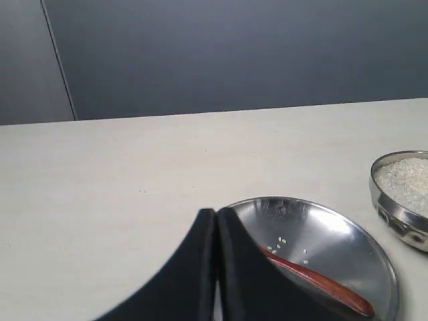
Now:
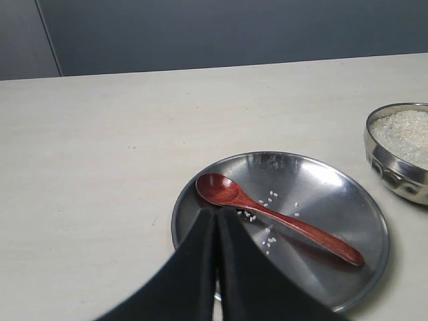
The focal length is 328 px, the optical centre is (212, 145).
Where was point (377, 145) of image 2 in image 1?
[382, 193]
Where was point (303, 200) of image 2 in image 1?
[312, 247]
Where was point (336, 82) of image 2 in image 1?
[340, 127]
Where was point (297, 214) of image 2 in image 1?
[306, 261]
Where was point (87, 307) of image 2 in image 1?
out of view
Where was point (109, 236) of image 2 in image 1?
[119, 282]
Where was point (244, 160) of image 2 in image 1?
[252, 205]
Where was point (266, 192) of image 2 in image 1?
[275, 239]
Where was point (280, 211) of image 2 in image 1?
[288, 258]
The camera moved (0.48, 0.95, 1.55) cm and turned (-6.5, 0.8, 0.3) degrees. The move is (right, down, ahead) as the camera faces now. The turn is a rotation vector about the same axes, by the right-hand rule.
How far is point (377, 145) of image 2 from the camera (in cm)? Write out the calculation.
Match in image 1: (382, 193)
Lens distortion: small
With the camera's turn undone = (382, 193) rotated by (6.5, -0.8, -0.3) degrees = (375, 154)
Shift in y = 154 − 145 = 9 px, too small to triangulate
Depth ≈ 32.7 cm
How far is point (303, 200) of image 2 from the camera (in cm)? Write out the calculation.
Match in image 1: (312, 247)
Lens distortion: small
With the camera's turn undone = (312, 247) rotated by (6.5, -0.8, -0.3) degrees = (305, 207)
Shift in y = 207 − 200 = 7 px, too small to triangulate
Depth ≈ 34.6 cm
